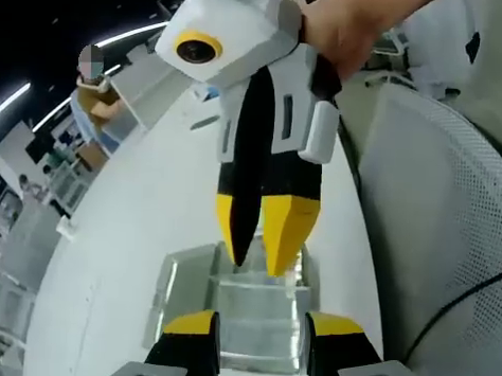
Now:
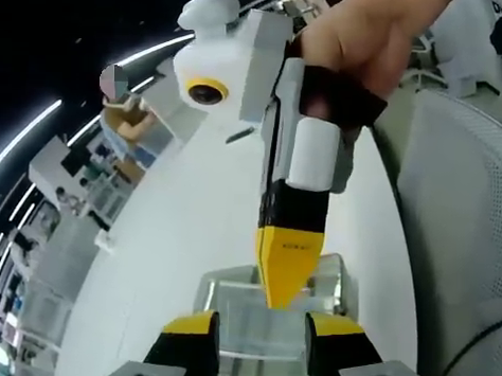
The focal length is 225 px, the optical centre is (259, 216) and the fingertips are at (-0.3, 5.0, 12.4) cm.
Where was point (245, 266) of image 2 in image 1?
[207, 245]
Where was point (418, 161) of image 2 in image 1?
[378, 150]
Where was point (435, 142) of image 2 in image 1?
[395, 131]
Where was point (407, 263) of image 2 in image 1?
[366, 243]
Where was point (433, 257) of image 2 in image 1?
[391, 237]
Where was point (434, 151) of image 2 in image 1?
[394, 140]
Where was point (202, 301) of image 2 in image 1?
[165, 282]
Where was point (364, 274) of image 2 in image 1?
[325, 253]
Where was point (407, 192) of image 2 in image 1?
[367, 180]
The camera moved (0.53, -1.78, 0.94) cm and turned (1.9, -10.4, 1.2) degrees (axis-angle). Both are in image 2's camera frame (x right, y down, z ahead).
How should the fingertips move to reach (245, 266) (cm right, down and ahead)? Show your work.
In image 1: (207, 245)
Lens distortion: small
With the camera's turn undone = (207, 245) rotated by (-1.9, 10.4, -1.2) degrees = (249, 252)
Disparity in y = 252 - 266 = -14 px
Pixels from centre = 252 - 216 = 36 px
Depth = (focal length * move down - pixels from centre * move ahead) / disparity = (225 * (-1.78) - 36 * 0.94) / (-14) = (-400.5 - 33.84) / (-14) = -434.34 / (-14) = 31.0 cm
Right of the camera = (x - centre x) * depth / focal length = (245 - 259) * 31.0 / 225 = -1.9 cm
Down from the camera = (y - centre y) * depth / focal length = (266 - 216) * 31.0 / 225 = 6.9 cm
Offset = (right, down, depth) - fingertips = (-1.9, 6.9, 31.0) - (-0.3, 5.0, 12.4) = (-1.6, 1.9, 18.6) cm
Would closing now pinch that exact spot? no
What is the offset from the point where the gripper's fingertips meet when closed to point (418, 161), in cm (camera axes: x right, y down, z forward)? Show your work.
In image 1: (378, 150)
Lens distortion: too large to triangulate
Depth: about 22.6 cm
Right of the camera: about 20.2 cm
Down from the camera: about -6.9 cm
Offset = (right, down, depth) - fingertips = (20.2, -6.9, 22.6) - (-0.3, 5.0, 12.4) = (20.5, -11.9, 10.2) cm
Would closing now pinch that exact spot? no
